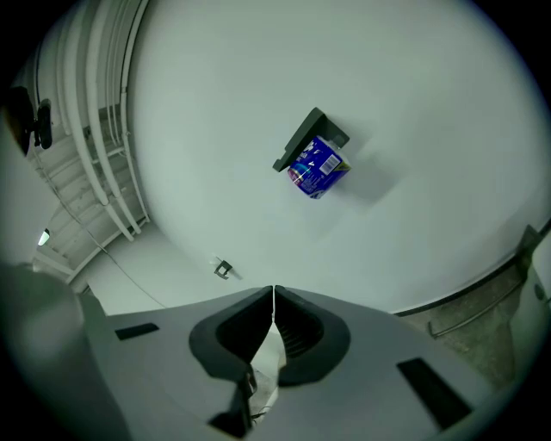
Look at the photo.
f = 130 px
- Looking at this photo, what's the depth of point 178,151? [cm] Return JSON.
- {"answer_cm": 56.0}
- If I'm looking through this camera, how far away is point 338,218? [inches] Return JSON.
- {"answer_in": 15.8}
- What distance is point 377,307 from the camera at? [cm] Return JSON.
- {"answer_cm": 55.4}
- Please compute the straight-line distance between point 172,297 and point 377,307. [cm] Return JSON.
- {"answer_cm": 229.1}
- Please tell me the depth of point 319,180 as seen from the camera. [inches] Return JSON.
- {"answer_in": 9.5}
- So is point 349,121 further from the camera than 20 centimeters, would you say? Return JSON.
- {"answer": true}
